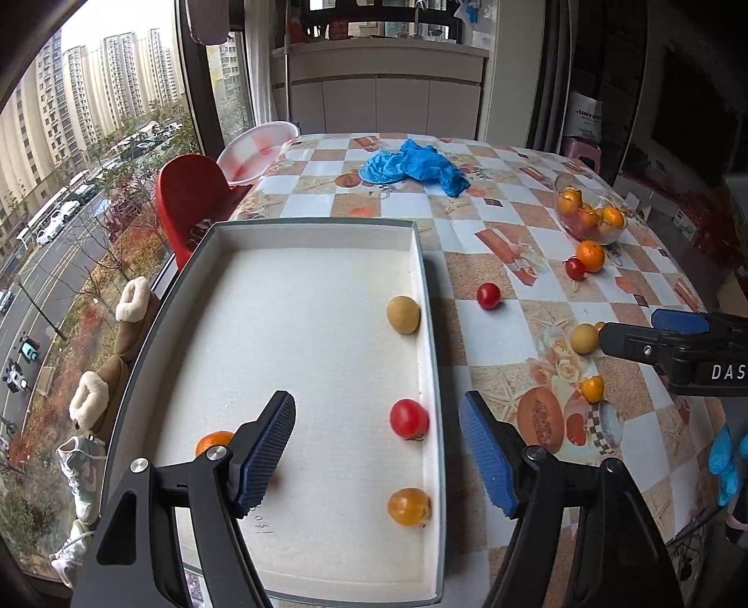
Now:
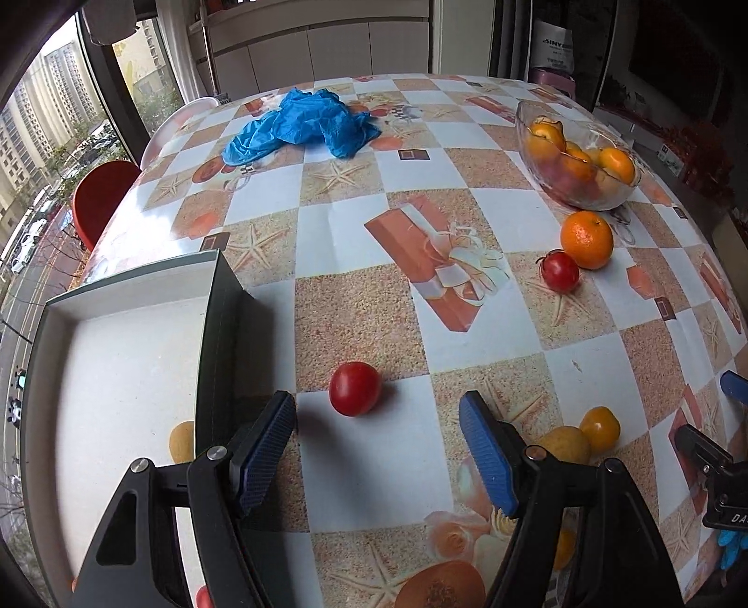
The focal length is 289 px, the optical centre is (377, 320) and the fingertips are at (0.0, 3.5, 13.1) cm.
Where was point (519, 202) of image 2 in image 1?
[553, 236]
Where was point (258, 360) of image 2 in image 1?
[430, 283]
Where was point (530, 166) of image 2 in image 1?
[560, 216]
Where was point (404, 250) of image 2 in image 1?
[497, 249]
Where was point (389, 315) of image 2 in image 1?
[495, 274]
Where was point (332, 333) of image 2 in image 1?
[468, 277]
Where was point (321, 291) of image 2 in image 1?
[459, 259]
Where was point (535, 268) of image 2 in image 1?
[562, 267]
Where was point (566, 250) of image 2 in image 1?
[578, 257]
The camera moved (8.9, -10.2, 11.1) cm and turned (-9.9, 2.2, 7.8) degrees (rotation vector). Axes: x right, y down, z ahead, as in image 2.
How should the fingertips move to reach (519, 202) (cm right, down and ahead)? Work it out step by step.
Same point in image 1: (553, 236)
Lens distortion: too large to triangulate
Depth by eye ≈ 18.6 cm
Right of the camera ≈ 10.7 cm
Down from the camera ≈ -8.9 cm
Offset = (right, down, depth) − fingertips = (10.7, -8.9, 18.6) − (0.0, 3.5, 13.1) = (10.7, -12.4, 5.5) cm
Between the fingers? no
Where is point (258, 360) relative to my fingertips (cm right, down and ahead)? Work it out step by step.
Same point in image 1: (430, 283)
Lens distortion: small
With the camera's turn undone = (430, 283) rotated by (9.9, -2.2, -7.8) degrees = (411, 225)
Disparity in x = 411 − 258 = 153 px
Pixels from centre = 411 − 377 = 34 px
Depth = (focal length × move right − pixels from centre × move ahead) / disparity = (289 × 8.9 − 34 × 11.1) / 153 = (2572.1 − 377.4) / 153 = 2194.7 / 153 = 14.3 cm
Right of the camera ≈ -6.3 cm
Down from the camera ≈ 2.1 cm
Offset = (right, down, depth) − fingertips = (-6.3, 2.1, 14.3) − (0.0, 3.5, 13.1) = (-6.3, -1.4, 1.2) cm
Between the fingers? no
